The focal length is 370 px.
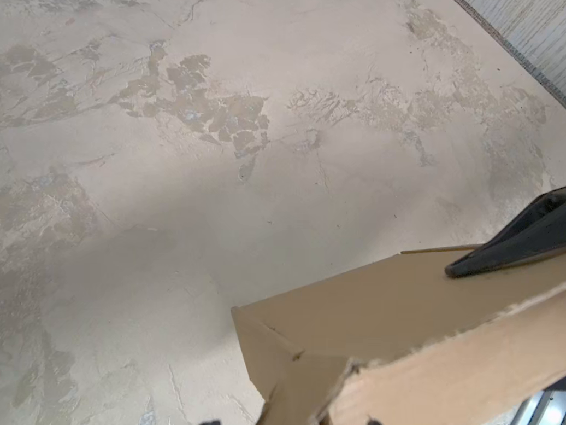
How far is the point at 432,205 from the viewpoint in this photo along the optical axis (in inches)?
18.16

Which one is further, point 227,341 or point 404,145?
point 404,145

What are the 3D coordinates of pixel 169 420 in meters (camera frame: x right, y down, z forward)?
(-0.094, 0.161, 0.298)

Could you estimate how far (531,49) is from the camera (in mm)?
655

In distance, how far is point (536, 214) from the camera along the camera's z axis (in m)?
0.190

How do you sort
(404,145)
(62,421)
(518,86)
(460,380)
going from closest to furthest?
1. (460,380)
2. (62,421)
3. (404,145)
4. (518,86)

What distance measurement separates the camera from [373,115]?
50.2cm

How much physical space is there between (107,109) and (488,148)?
50.3 centimetres

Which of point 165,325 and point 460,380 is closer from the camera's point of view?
point 460,380

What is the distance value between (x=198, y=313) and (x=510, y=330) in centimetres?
26.5

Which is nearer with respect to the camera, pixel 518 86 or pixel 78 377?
pixel 78 377

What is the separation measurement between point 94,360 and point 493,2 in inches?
31.33

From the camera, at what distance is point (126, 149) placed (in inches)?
15.48

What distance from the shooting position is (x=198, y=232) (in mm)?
373

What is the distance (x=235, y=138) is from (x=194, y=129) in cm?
4.6

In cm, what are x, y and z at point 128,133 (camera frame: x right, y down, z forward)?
(-16.5, -7.8, 40.2)

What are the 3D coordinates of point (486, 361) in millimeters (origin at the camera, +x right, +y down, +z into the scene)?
(77, 53, 135)

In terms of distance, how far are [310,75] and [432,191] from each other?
217 millimetres

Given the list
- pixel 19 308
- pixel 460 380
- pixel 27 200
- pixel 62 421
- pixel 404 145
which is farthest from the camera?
pixel 404 145

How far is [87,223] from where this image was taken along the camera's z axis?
351mm

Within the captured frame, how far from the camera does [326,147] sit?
45.9 cm

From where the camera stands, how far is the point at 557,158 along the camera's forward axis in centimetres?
56.0

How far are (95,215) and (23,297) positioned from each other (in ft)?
0.289
